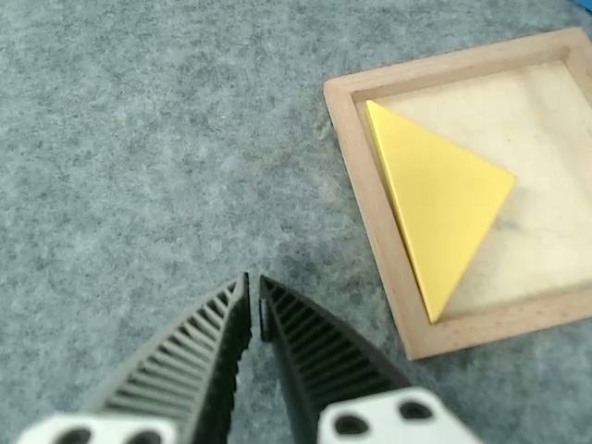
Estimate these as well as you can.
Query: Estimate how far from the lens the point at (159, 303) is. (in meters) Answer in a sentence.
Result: The point at (159, 303) has a depth from the camera of 0.155 m.
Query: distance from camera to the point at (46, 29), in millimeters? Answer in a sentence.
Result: The z-distance from the camera to the point at (46, 29) is 194 mm.
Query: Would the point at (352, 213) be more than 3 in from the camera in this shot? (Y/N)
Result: Y
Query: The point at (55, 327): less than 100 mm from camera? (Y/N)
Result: N
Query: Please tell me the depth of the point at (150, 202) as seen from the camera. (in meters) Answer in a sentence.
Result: From the lens, the point at (150, 202) is about 0.166 m away.
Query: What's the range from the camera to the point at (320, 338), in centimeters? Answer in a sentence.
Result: In this image, the depth of the point at (320, 338) is roughly 9.8 cm.
